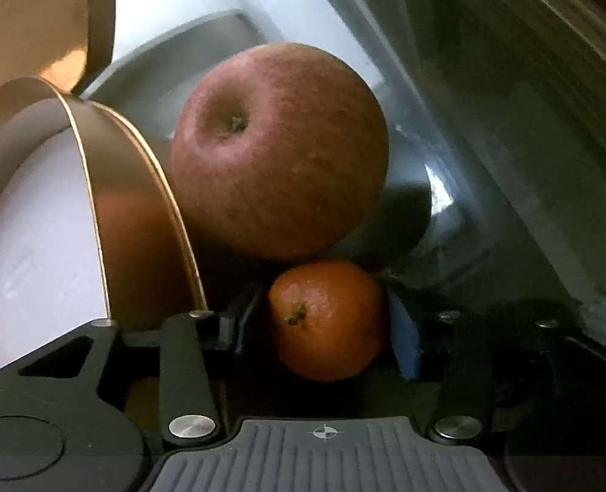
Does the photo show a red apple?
Yes.

